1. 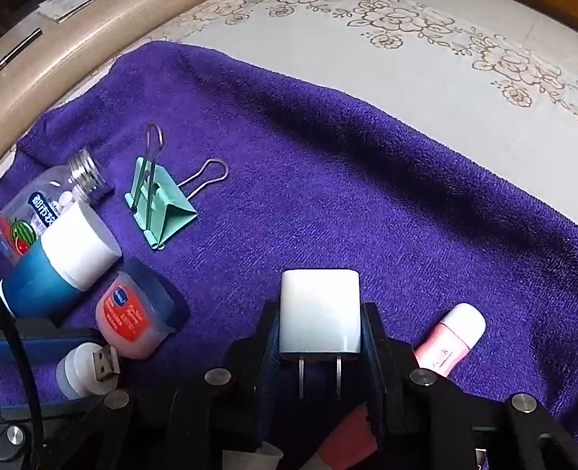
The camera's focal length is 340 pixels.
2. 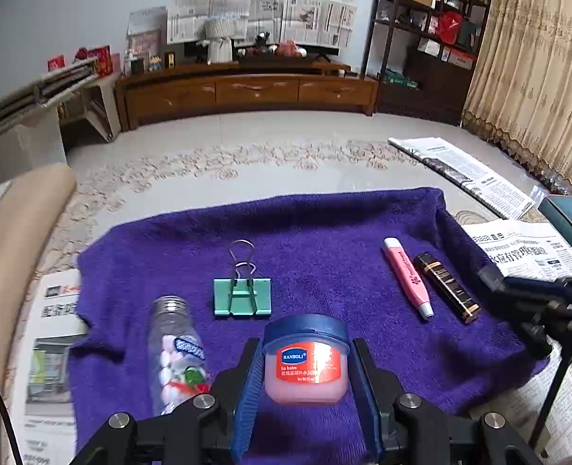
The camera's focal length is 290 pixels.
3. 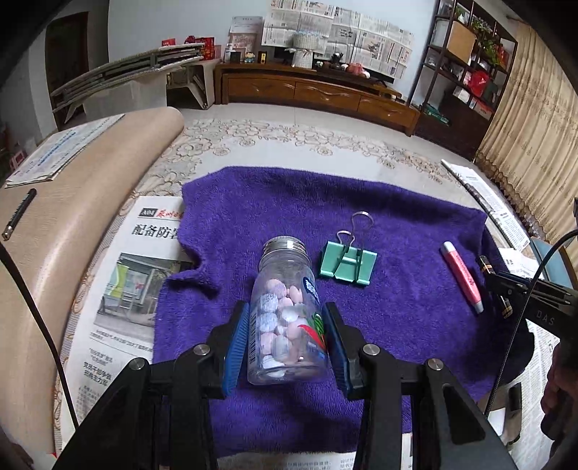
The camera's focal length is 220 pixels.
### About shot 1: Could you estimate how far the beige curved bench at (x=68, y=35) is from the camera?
255 millimetres, roughly.

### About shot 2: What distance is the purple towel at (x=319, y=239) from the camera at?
It's roughly 268 millimetres from the lens.

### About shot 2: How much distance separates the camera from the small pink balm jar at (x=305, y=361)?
The small pink balm jar at (x=305, y=361) sits about 98 millimetres away.

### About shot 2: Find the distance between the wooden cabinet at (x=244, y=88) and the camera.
That's 1737 millimetres.

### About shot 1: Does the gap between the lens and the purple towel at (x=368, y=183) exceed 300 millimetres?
No.

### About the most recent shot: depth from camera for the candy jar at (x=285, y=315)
Roughly 91 millimetres from the viewpoint.

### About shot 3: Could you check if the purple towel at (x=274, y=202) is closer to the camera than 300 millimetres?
Yes.

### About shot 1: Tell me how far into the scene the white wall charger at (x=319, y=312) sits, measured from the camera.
It's 105 millimetres away.

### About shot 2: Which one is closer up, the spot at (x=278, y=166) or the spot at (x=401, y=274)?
That would be the spot at (x=401, y=274).

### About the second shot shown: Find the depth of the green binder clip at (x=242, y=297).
I'd estimate 199 millimetres.

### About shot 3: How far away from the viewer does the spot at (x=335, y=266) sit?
Roughly 164 millimetres from the viewpoint.

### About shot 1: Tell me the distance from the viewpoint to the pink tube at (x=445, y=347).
I'd say 103 millimetres.

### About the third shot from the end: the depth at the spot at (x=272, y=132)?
I'd say 173 millimetres.

